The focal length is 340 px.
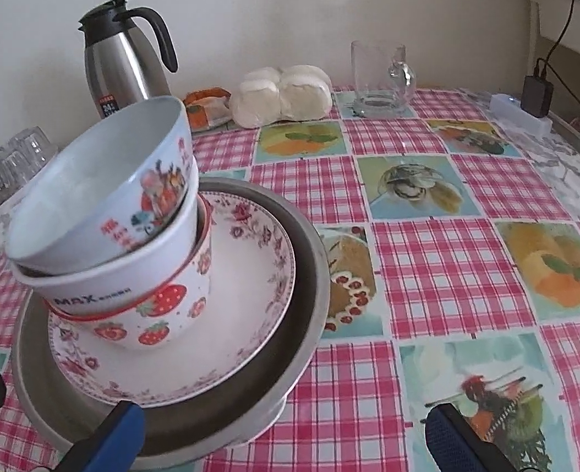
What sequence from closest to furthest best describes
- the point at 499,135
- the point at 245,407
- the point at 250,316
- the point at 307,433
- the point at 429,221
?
1. the point at 245,407
2. the point at 307,433
3. the point at 250,316
4. the point at 429,221
5. the point at 499,135

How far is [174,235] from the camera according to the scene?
143 mm

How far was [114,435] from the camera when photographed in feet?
0.233

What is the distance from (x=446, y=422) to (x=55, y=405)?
8.48 inches

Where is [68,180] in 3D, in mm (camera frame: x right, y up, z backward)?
(-133, 40, -174)

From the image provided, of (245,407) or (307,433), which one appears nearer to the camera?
(245,407)

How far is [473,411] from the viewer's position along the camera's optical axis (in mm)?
167

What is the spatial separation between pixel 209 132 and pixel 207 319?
38.4 cm

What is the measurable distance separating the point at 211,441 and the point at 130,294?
7.8 centimetres

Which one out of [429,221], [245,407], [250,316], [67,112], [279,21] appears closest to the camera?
[245,407]

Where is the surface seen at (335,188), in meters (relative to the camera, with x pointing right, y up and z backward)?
(0.048, 0.052, -0.356)

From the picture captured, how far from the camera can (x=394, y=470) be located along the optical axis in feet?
0.492

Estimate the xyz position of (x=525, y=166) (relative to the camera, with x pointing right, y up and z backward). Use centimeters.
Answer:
(30.9, 11.0, -36.6)

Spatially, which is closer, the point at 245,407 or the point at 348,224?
the point at 245,407

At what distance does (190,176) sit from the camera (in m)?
0.154

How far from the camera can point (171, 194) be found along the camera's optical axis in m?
0.138

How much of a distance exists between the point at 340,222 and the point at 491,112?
422 mm

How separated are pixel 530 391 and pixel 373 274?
0.152 metres

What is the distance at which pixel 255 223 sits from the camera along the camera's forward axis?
25.3 centimetres

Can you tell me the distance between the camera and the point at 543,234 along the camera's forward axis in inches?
10.78

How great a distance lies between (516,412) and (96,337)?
11.44 inches

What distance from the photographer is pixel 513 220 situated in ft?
0.957

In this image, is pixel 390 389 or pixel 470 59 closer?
pixel 390 389
